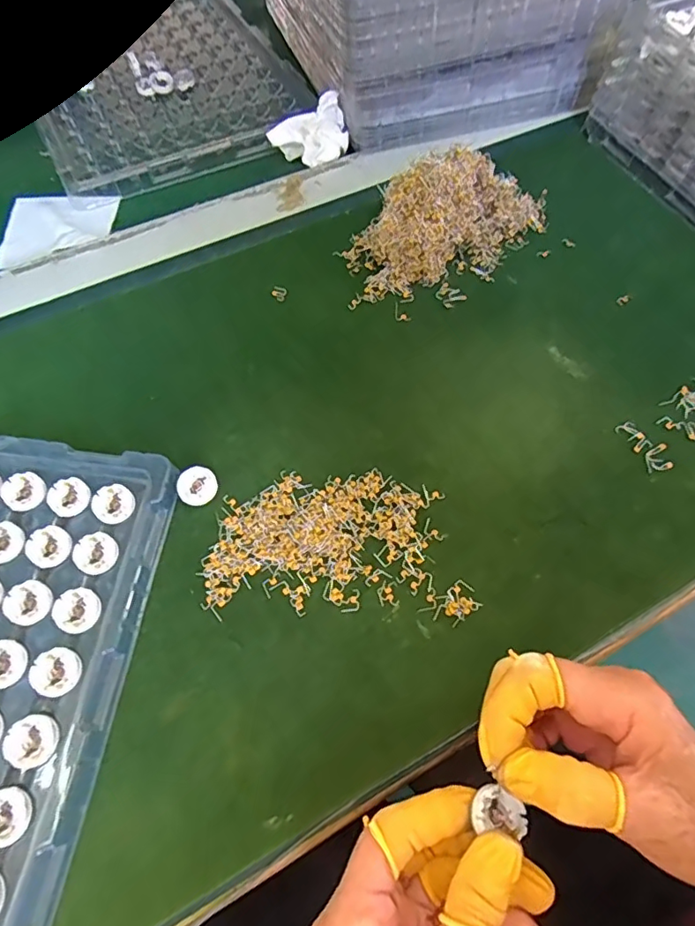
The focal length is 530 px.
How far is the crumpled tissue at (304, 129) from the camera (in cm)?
47.7
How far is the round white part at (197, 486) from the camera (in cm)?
32.4
